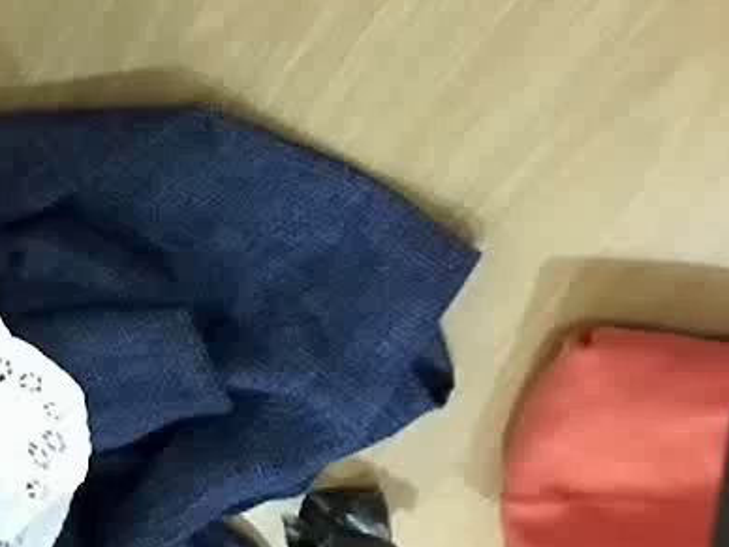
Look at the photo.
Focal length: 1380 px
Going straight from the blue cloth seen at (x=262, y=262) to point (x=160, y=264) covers 50 millimetres.
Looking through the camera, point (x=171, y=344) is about 678 millimetres away.
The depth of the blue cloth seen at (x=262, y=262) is 689 millimetres.
